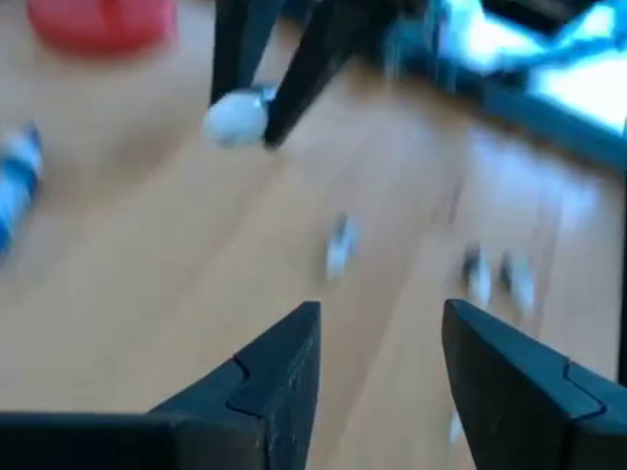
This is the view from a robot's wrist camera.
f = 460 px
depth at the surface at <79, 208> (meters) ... 0.37
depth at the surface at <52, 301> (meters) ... 0.32
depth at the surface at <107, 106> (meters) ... 0.44
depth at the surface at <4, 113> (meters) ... 0.42
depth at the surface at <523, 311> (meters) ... 0.39
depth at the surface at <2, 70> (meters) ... 0.45
